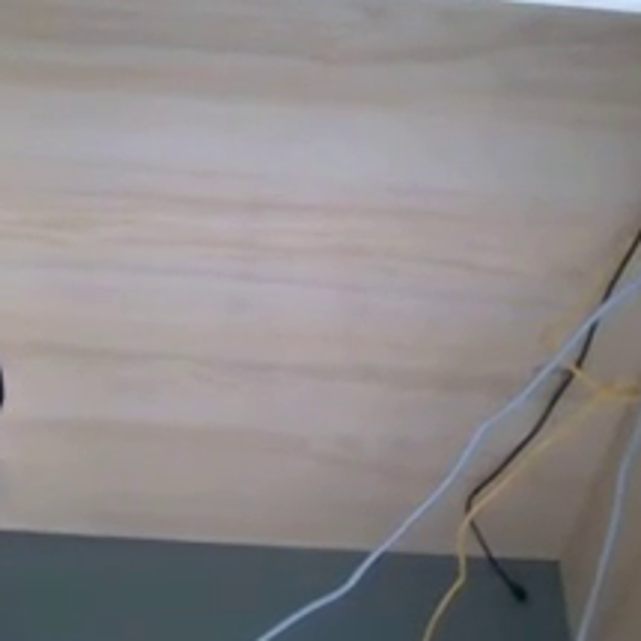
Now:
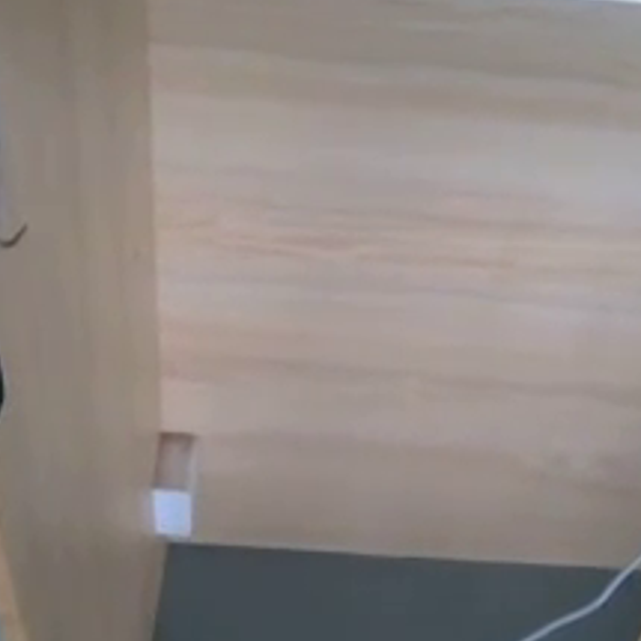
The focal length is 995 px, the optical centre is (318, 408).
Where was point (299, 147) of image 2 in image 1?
[14, 127]
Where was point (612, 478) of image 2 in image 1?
[408, 463]
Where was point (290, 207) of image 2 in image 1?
[20, 187]
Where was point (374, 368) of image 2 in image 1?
[142, 349]
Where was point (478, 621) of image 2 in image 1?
[285, 606]
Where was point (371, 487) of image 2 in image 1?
[170, 470]
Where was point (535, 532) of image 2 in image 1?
[345, 517]
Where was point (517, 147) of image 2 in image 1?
[228, 125]
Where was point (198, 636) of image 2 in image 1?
[2, 617]
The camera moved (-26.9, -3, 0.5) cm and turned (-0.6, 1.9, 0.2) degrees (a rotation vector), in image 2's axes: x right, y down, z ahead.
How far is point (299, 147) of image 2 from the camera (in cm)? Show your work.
Match in image 1: (14, 127)
Lens distortion: small
With the camera's turn undone = (14, 127) rotated by (0.6, -1.9, -0.2) degrees = (-24, 114)
Disparity in x = -24 − 299 = -323 px
Pixels from centre = -24 − 318 = -342 px
Depth = (focal length × move right − pixels from centre × move ahead) ÷ disparity = (995 × (-26.9) − (-342) × 0.5) ÷ (-323) = (-26765.5 − (-171)) ÷ (-323) = -26594.5 ÷ (-323) = 82.3 cm
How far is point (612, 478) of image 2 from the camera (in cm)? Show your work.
Match in image 1: (408, 463)
Lens distortion: small
With the camera's turn undone = (408, 463) rotated by (0.6, -1.9, -0.2) degrees = (375, 452)
Disparity in x = 375 − 612 = -237 px
Pixels from centre = 375 − 318 = 57 px
Depth = (focal length × move right − pixels from centre × move ahead) ÷ disparity = (995 × (-26.9) − 57 × 0.5) ÷ (-237) = (-26765.5 − 28.5) ÷ (-237) = -26794 ÷ (-237) = 113.1 cm
